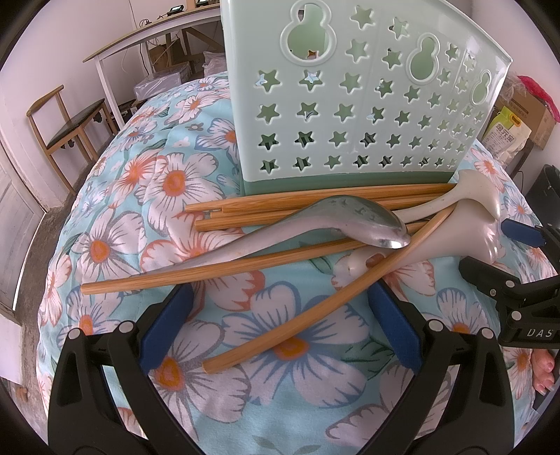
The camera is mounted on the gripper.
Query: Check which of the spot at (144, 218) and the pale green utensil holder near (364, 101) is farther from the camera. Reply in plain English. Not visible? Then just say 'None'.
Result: The spot at (144, 218) is more distant.
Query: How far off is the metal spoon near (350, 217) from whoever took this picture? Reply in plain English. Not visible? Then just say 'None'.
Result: Close to 8.9 cm.
